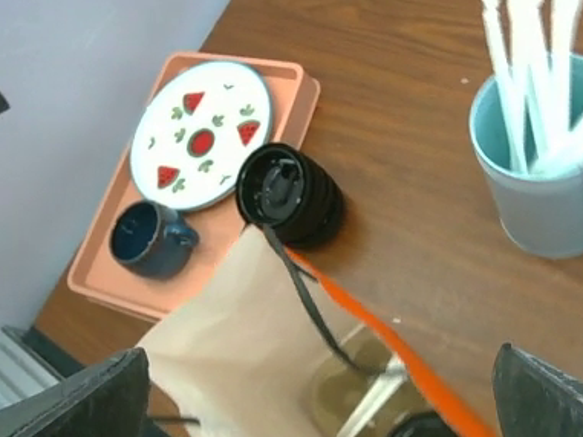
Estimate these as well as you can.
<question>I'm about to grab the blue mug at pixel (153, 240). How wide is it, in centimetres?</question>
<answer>~9.3 cm</answer>
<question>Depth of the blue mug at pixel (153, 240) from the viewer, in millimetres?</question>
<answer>~650 mm</answer>
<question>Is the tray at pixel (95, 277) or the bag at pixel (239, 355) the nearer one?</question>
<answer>the bag</answer>
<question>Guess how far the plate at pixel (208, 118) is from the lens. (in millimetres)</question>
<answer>~753 mm</answer>
